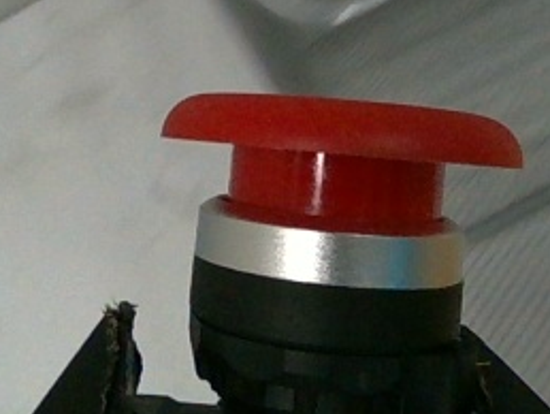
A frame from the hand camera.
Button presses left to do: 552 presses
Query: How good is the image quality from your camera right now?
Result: The image is a bit grainy and soft, but the main object is still easy to make out.
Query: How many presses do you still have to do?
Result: 552 presses
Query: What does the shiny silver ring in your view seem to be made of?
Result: Metal, by the look of it
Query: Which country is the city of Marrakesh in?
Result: Marrakesh is in Morocco.
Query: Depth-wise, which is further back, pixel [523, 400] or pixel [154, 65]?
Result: Pixel [154, 65].
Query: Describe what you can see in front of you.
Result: A large red mushroom-shaped push button is seen from the side, with a silver ring and a black base beneath it. Dark angular pieces stick up at the bottom on both sides. The background is a pale grey-white surface with some shadows and faint stripes.
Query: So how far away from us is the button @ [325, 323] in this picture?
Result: Roughly 3 inches.
